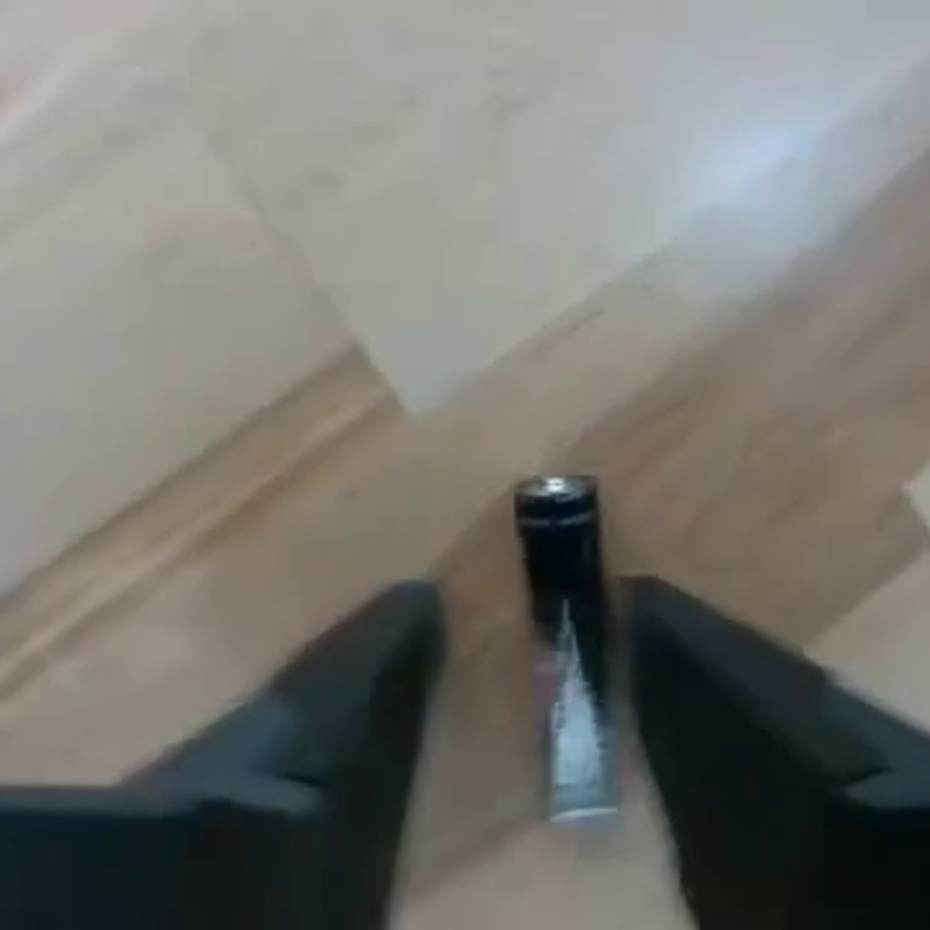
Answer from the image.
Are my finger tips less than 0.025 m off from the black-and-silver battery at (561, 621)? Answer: Yes
